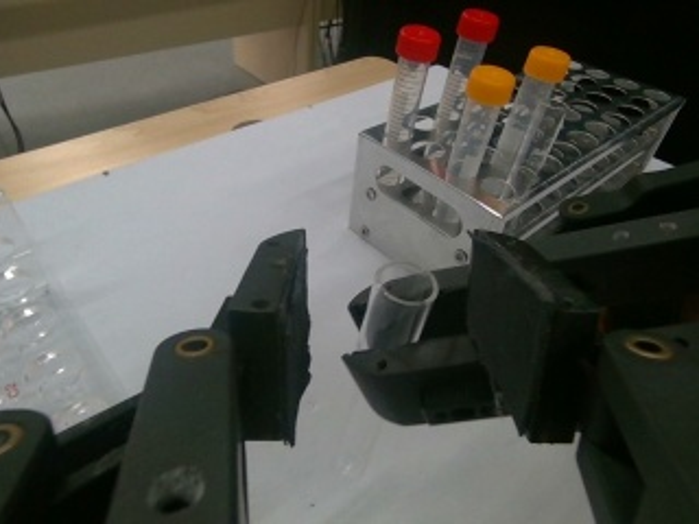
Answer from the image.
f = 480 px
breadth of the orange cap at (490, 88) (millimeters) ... 20
